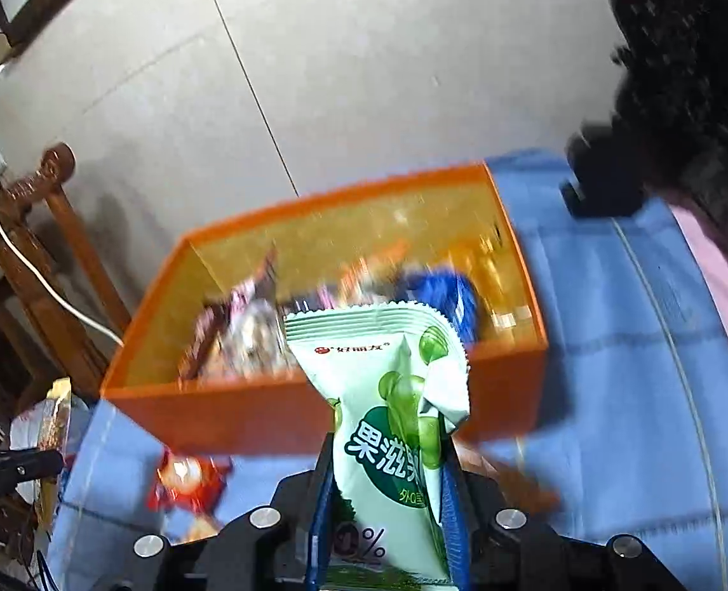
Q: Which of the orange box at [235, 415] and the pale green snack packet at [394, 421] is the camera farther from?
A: the orange box
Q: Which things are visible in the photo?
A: The photo shows a gripper holding a snack packet, an open box of wrapped items, some loose wrapped items, a cloth, a white cable and part of some wooden furniture.
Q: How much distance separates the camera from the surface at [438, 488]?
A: about 8.8 cm
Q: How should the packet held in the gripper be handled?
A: It should be held with a light, steady grip so that the soft wrapper is not crushed or torn.
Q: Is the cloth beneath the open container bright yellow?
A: No, it is blue.
